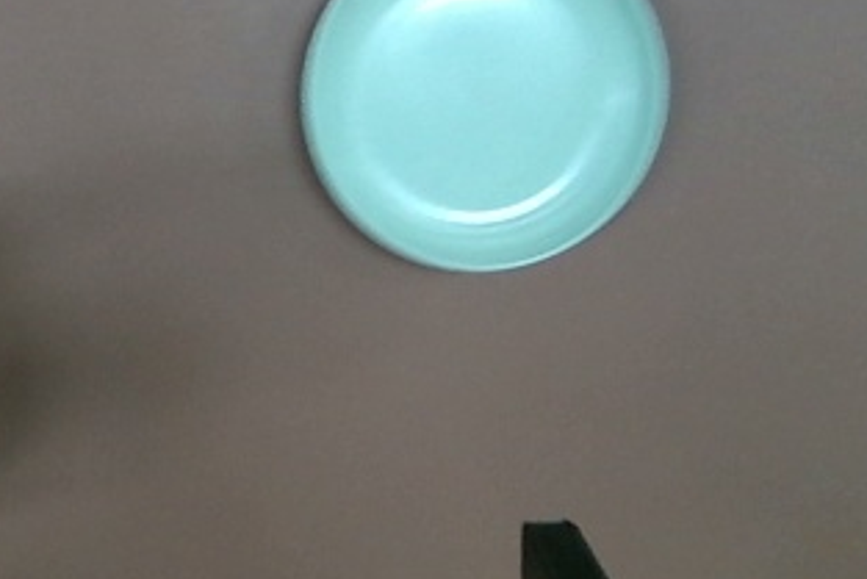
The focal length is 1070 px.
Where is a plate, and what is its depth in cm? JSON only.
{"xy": [483, 73], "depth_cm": 59.8}
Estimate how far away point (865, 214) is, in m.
0.62
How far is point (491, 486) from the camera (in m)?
0.64
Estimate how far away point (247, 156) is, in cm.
61.2
